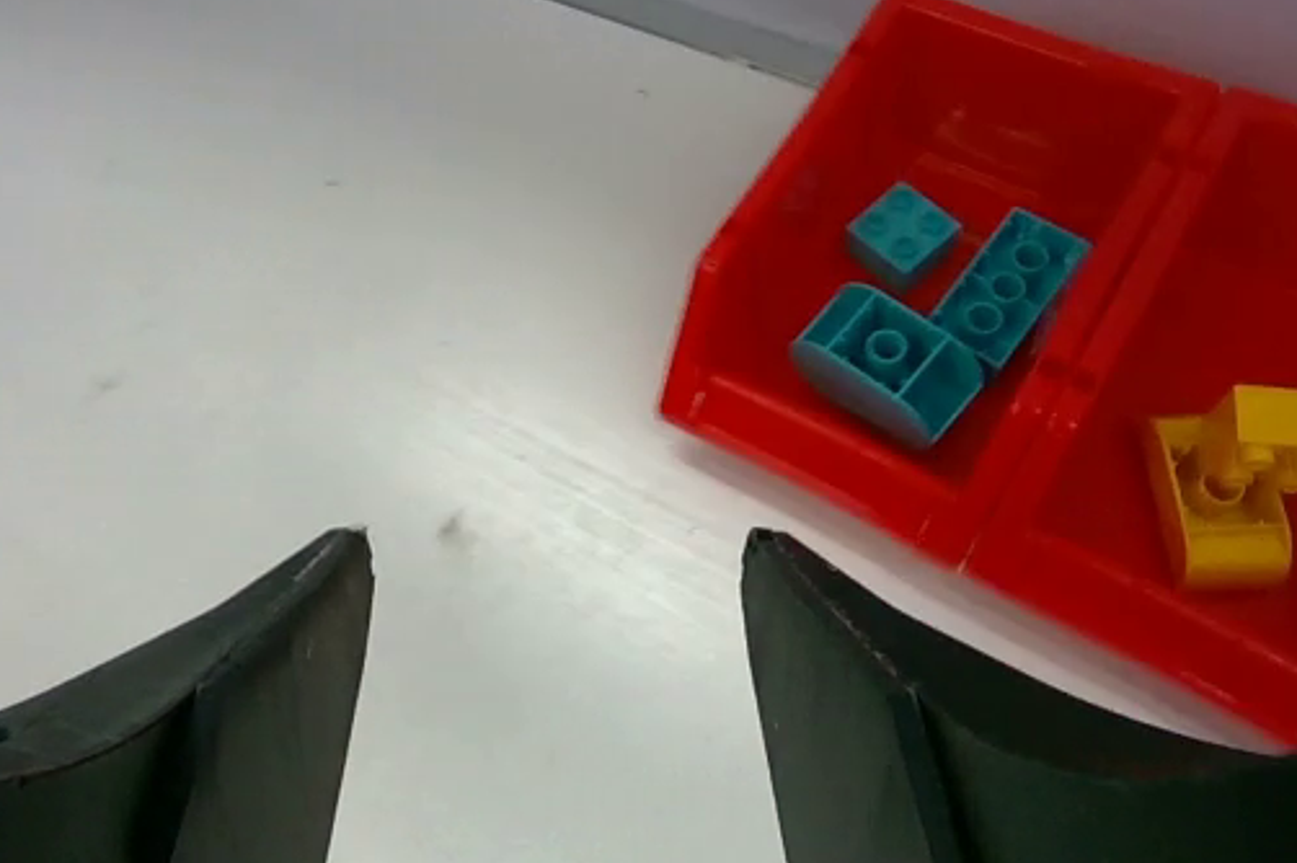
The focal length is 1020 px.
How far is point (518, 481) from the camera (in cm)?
41.5
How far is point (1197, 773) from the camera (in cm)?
4.3
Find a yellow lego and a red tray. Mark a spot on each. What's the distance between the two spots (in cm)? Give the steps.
Yellow lego: at (1223, 466), depth ≈ 32.3 cm
Red tray: at (1228, 207), depth ≈ 35.9 cm
Offset in the image plane ≈ 9.4 cm
Depth offset = 35.9 - 32.3 = 3.6 cm
Total distance = sqrt(offset in the image plane^2 + depth offset^2) = sqrt(9.4^2 + 3.6^2) = 10.1 cm
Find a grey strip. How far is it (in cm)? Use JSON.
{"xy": [683, 24], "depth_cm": 50.0}
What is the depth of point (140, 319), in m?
0.490
